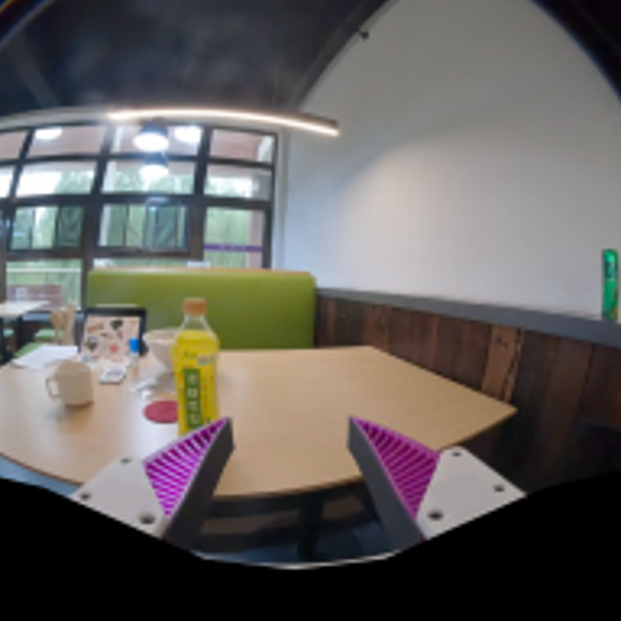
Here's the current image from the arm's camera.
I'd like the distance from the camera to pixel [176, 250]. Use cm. 264.8 cm
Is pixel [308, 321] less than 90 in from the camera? yes
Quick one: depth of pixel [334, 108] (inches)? 69.7 in
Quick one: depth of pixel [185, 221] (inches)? 104.6 in
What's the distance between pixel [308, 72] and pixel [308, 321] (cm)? 247.6 cm
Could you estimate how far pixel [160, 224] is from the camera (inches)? 99.9 in
